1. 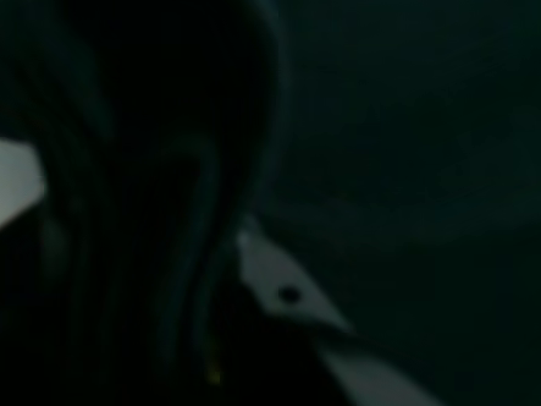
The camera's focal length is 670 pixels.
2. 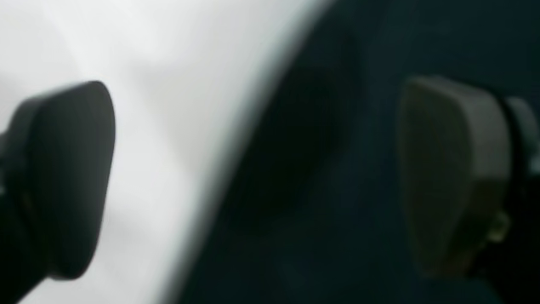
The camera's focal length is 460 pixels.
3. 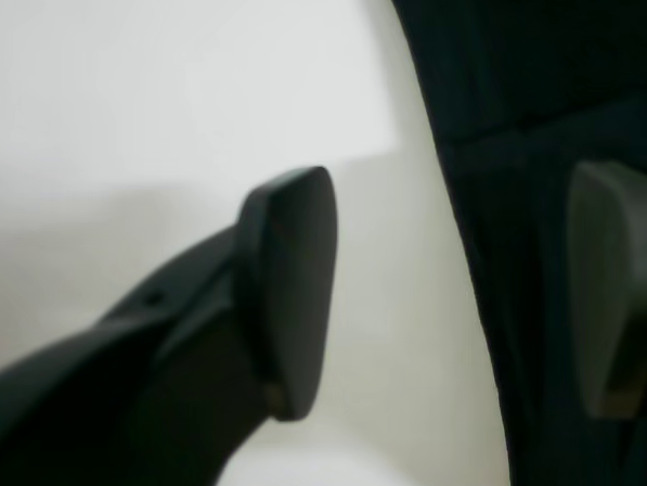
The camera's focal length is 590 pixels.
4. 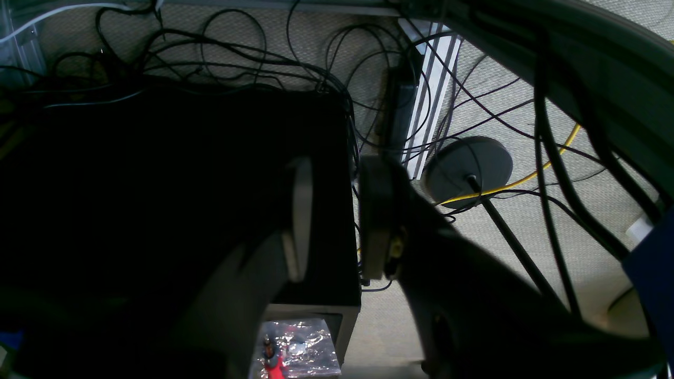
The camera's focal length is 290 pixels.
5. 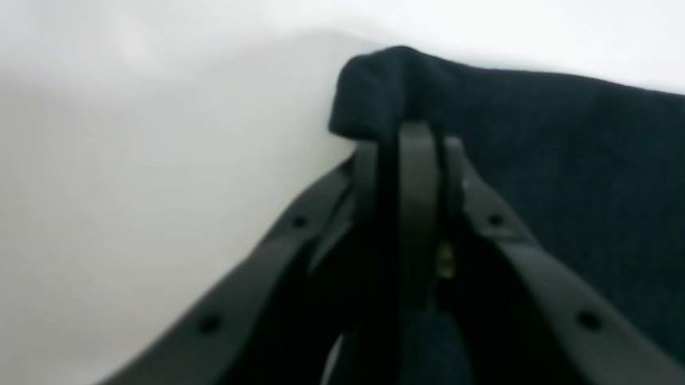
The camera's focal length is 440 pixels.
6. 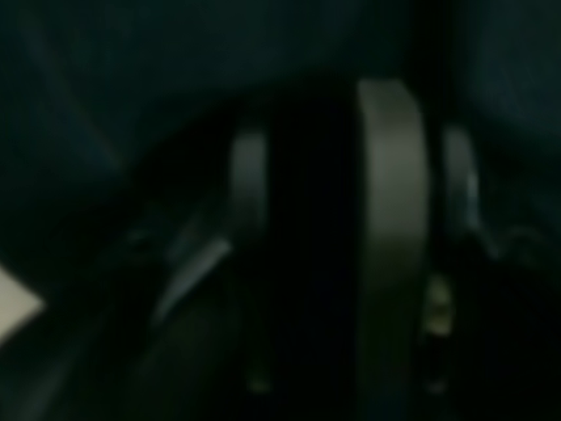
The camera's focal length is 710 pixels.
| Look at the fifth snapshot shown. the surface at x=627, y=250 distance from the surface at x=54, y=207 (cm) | 15.7 |
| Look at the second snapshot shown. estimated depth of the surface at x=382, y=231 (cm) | 15.3 |
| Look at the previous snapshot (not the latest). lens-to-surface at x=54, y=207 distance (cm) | 11.9 |
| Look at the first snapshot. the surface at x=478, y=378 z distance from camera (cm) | 16.3 |
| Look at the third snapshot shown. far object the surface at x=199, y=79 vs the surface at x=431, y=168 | surface at x=199, y=79 |
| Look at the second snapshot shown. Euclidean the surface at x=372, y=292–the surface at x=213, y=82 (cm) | 8.6 |
